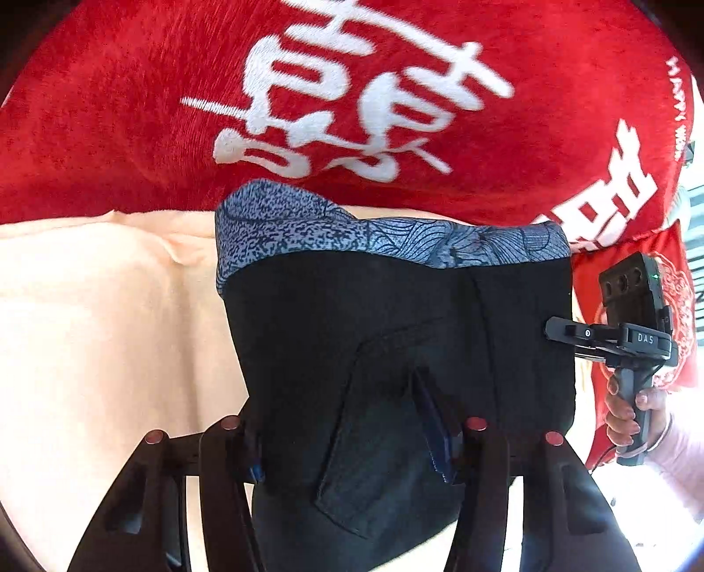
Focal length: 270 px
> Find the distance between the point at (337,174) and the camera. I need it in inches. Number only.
8.8
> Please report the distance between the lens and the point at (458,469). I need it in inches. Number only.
2.7
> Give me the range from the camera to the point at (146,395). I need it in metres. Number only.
0.150
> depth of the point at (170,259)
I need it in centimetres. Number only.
17.8
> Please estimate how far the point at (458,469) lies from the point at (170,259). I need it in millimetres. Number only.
224
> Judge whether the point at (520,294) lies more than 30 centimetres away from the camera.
No
